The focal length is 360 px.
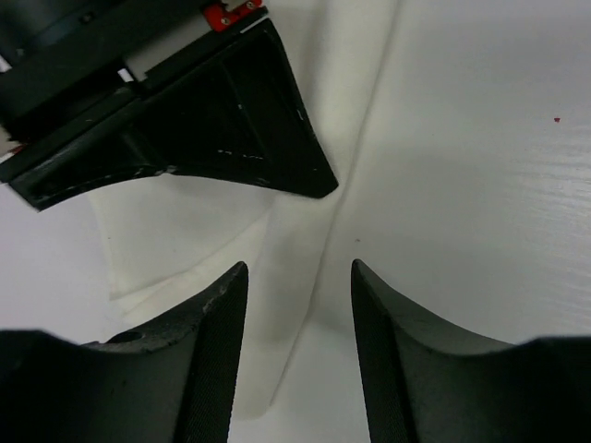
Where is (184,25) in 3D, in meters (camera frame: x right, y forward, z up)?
(-0.036, 0.110, 0.061)

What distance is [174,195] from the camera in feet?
0.85

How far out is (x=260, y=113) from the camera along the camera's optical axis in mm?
140

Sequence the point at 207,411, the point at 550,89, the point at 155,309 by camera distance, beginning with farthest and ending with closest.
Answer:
the point at 155,309 > the point at 550,89 > the point at 207,411

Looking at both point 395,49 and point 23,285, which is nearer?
point 395,49

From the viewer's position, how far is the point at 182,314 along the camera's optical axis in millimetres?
92

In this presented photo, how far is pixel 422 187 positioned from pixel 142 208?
20.8 cm

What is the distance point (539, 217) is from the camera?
14.4 centimetres

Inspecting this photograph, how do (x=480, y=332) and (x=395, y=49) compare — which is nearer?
(x=480, y=332)

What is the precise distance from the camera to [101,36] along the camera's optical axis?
10.0cm

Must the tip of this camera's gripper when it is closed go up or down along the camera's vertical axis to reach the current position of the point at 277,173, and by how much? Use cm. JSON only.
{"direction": "up", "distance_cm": 4.0}

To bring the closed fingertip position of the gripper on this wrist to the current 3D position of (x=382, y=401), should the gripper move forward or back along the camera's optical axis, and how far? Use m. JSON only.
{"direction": "back", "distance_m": 0.058}

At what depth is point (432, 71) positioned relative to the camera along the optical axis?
168 millimetres

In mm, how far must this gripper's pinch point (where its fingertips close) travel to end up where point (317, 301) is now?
51

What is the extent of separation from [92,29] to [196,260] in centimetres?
16.5

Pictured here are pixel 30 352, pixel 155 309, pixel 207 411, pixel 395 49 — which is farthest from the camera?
pixel 155 309

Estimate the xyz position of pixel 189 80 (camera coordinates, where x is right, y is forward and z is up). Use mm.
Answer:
(-36, 116, 46)

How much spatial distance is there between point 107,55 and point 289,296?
0.14 metres

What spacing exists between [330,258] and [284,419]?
0.306 feet

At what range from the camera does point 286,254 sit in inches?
7.93

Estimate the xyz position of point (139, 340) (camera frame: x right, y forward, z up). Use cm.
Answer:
(-3.3, 7.3, -2.4)

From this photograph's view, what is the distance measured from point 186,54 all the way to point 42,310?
1.128ft

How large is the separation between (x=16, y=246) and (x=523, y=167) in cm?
46.4

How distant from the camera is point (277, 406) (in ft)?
0.66

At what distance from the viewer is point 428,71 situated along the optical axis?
0.556 ft

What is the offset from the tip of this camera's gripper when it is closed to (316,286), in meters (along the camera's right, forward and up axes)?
(0.010, 0.045, -0.015)

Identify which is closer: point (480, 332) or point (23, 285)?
point (480, 332)
